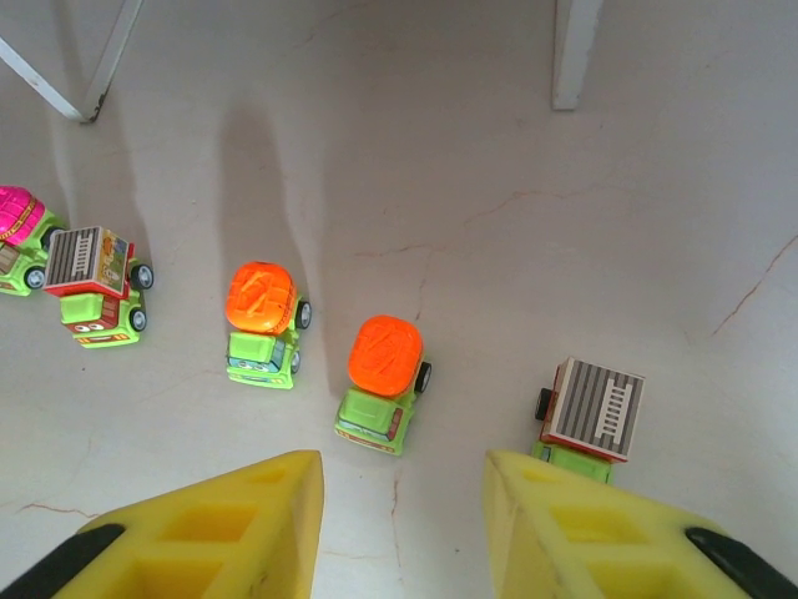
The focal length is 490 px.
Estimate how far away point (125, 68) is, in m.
0.31
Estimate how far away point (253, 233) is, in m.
0.25
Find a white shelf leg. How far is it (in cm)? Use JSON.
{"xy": [569, 69], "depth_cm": 22.0}
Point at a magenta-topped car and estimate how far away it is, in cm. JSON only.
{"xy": [29, 225], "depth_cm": 25.0}
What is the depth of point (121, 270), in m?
0.23
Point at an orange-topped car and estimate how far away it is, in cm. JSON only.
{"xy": [389, 371], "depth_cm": 18.1}
